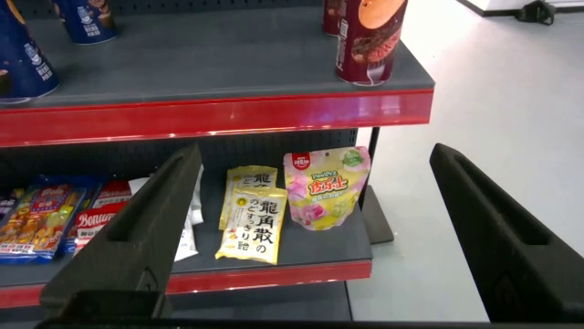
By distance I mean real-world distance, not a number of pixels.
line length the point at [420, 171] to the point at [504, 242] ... 151.4 cm
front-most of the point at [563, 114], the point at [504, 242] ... the point at [504, 242]
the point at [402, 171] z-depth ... 148.4 cm
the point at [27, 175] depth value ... 79.2 cm
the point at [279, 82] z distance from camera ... 33.7 cm
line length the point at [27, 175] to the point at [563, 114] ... 258.1 cm
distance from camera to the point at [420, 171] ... 148.6 cm
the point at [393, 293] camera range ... 107.8 cm
